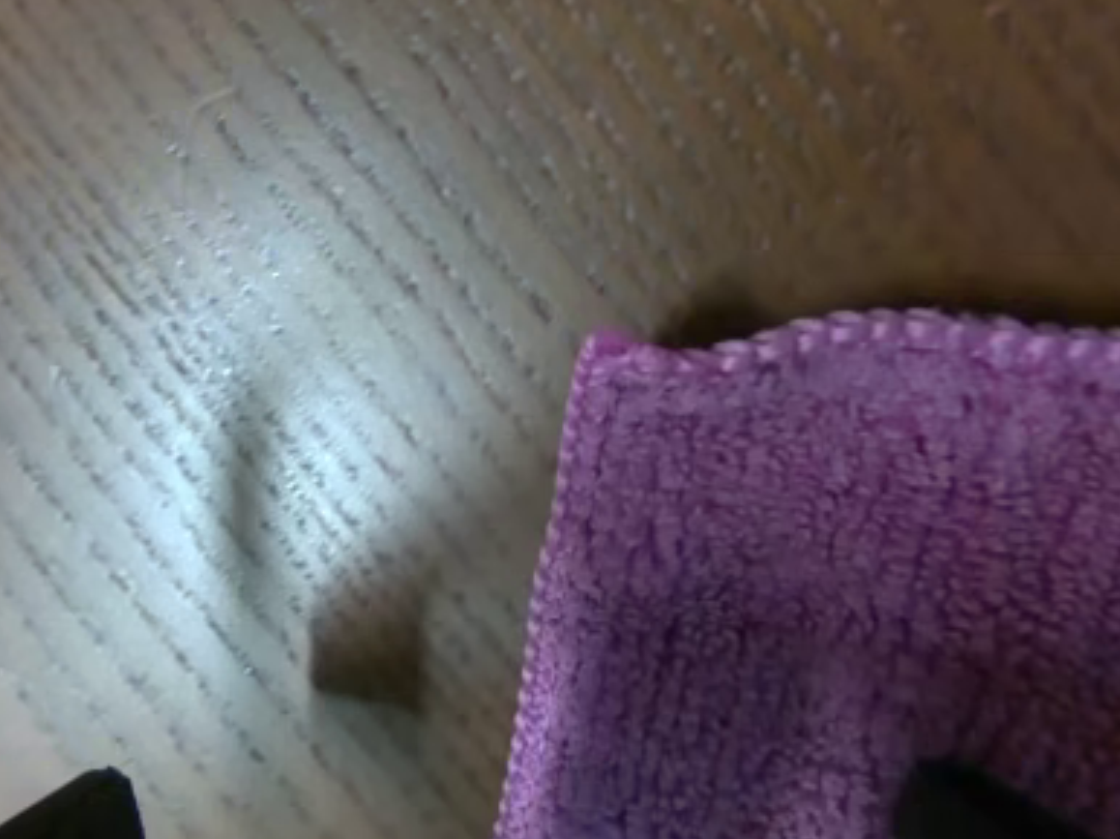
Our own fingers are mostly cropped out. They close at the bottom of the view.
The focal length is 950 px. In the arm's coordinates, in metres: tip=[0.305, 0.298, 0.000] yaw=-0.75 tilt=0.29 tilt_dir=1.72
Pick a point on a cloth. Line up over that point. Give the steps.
Cloth: at (1028, 553)
Going straight down, the gripper lands at: (516, 796)
Gap right in the picture ≈ 0.046 m
Gap up in the picture ≈ 0.032 m
Picture right, in the arm's axes = (cos(yaw), sin(yaw)) = (cos(-0.75), sin(-0.75)) = (0.732, -0.682)
Picture up, in the arm's axes = (-sin(yaw), cos(yaw)) = (0.682, 0.732)
Move = gap right * picture right + gap up * picture up = 0.046 * (0.732, -0.682) + 0.032 * (0.682, 0.732) = (0.055, -0.008) m
Target = tip + move = (0.305, 0.298) + (0.055, -0.008) = (0.360, 0.290) m
Distance to move = sqrt(0.055^2 + (-0.008)^2) = 0.056 m
Lined up before the move (within 0.02 m)? 0.056 >= 0.02, so no
